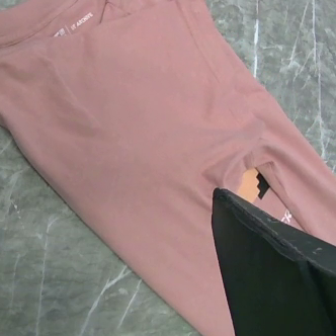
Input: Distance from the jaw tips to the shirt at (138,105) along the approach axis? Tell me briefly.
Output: The axial distance from the jaws to the shirt at (138,105) is 7.4in.
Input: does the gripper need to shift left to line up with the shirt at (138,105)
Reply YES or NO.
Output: NO
